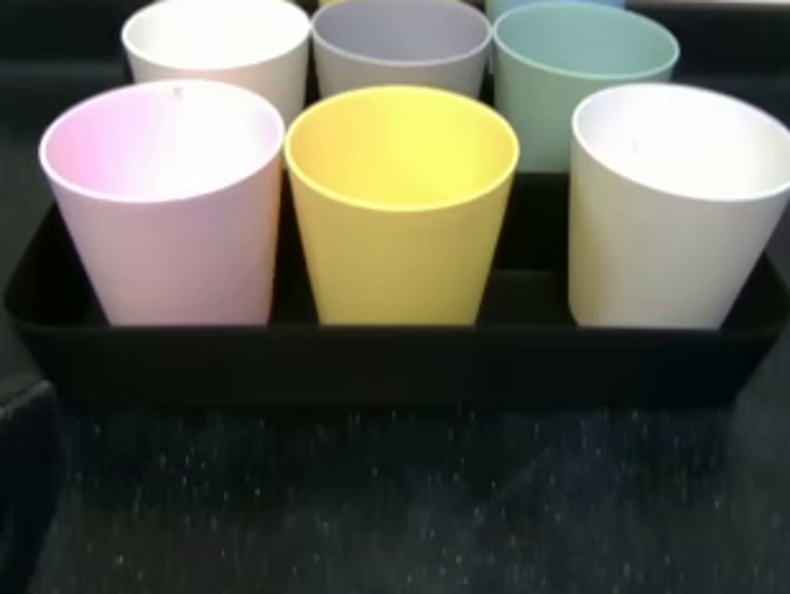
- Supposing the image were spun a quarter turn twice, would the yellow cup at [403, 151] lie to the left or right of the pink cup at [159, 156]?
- left
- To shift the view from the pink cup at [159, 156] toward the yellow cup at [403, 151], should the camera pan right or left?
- right
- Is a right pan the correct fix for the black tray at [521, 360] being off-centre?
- yes
